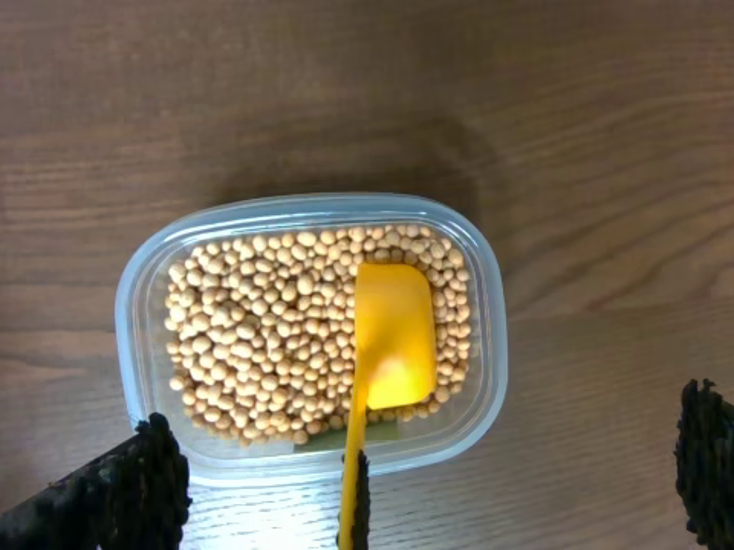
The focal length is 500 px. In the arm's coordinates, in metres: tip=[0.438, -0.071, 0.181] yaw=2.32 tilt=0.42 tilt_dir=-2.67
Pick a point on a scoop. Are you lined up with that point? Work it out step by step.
Scoop: pixel (395, 379)
Spot straight below the gripper: (379, 350)
Error right in the picture ≈ 0.007 m
Error up in the picture ≈ -0.012 m
Picture right, in the arm's axes = (cos(yaw), sin(yaw)) = (cos(2.32), sin(2.32)) = (-0.681, 0.732)
Picture up, in the arm's axes = (-sin(yaw), cos(yaw)) = (-0.732, -0.681)
Move = error right × picture right + error up × picture up = 0.007 × (-0.681, 0.732) + (-0.012) × (-0.732, -0.681) = (0.004, 0.013) m
New position = tip + move = (0.438, -0.071) + (0.004, 0.013) = (0.442, -0.058) m
Distance to move = √(0.004² + 0.013²) = 0.014 m
Lined up (within 0.02 m)? 0.014 < 0.02, so yes
